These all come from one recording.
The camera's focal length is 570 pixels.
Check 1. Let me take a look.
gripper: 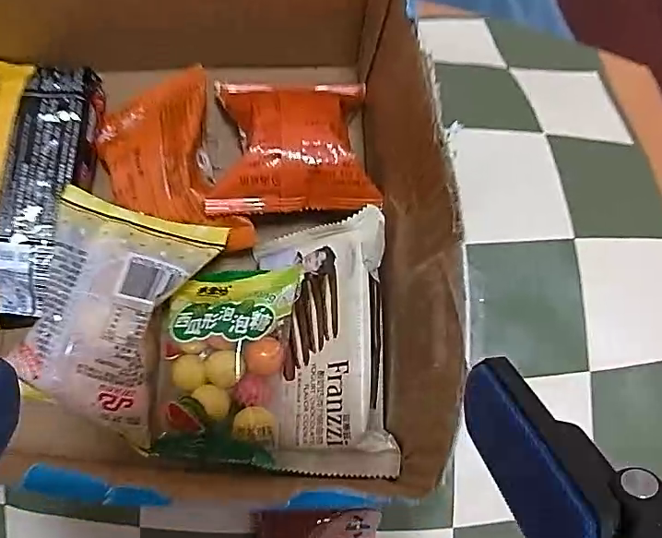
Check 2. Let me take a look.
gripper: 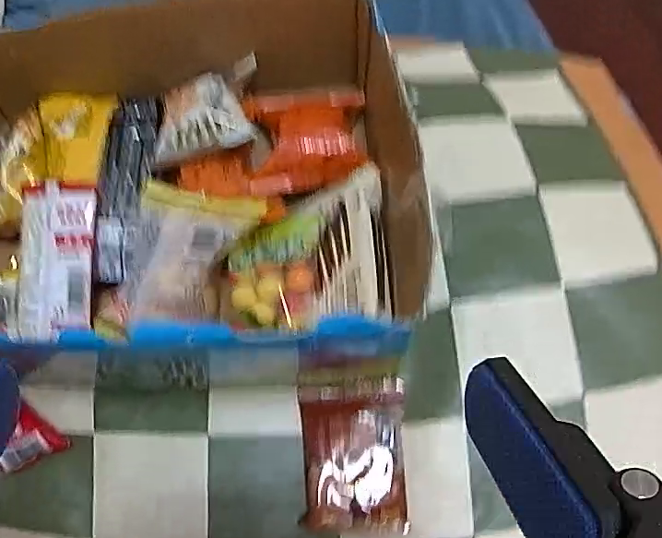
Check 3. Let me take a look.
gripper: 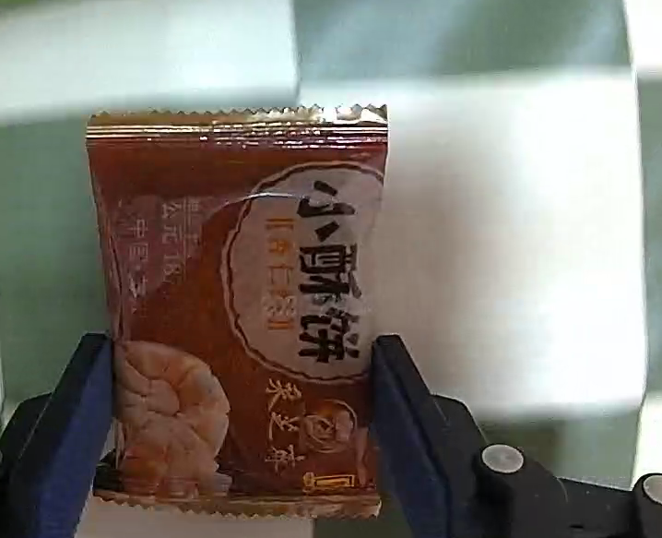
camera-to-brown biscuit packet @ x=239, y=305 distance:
107 mm
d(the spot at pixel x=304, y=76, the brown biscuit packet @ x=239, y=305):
63 mm
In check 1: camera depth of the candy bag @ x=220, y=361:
242 mm
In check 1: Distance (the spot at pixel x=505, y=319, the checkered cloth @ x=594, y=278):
61 mm
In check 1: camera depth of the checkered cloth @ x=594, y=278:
297 mm
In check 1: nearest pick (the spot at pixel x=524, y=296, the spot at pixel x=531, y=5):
The spot at pixel x=524, y=296
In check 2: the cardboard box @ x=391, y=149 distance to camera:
344 mm
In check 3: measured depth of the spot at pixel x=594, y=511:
75 mm
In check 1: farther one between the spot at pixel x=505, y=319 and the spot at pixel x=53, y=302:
The spot at pixel x=505, y=319
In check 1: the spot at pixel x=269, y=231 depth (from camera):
285 mm
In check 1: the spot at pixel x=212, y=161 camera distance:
300 mm
